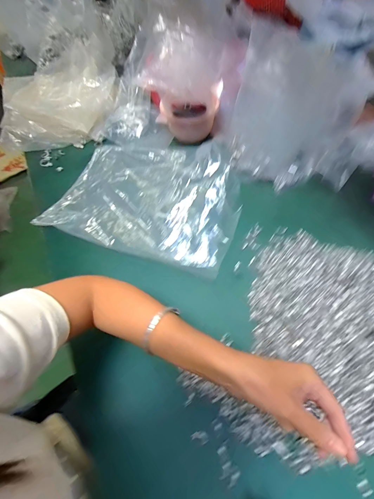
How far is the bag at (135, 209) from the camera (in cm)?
49.4
